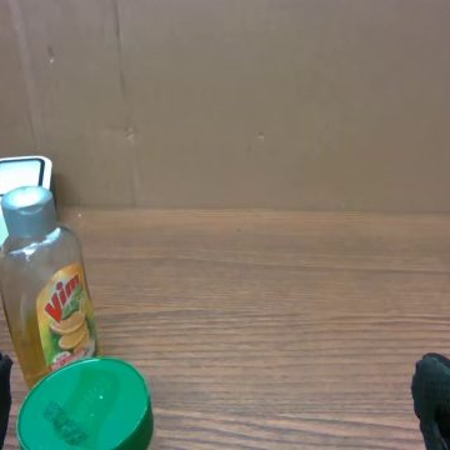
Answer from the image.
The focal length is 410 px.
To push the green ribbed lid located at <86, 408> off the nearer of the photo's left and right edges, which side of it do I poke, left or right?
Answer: right
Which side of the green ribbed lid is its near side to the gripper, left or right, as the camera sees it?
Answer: right
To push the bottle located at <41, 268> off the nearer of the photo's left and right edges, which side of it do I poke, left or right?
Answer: right
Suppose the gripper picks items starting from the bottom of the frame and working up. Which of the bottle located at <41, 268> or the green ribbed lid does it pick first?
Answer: the green ribbed lid
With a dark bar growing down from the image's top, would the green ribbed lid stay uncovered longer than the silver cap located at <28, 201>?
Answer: yes
